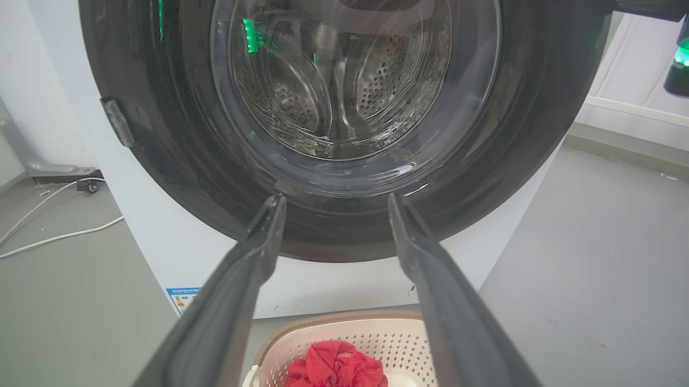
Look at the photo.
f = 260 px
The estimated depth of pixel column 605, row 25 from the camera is 9.2 in.
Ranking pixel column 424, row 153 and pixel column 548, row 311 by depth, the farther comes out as pixel column 548, row 311.
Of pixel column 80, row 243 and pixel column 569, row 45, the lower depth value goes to pixel column 569, row 45.
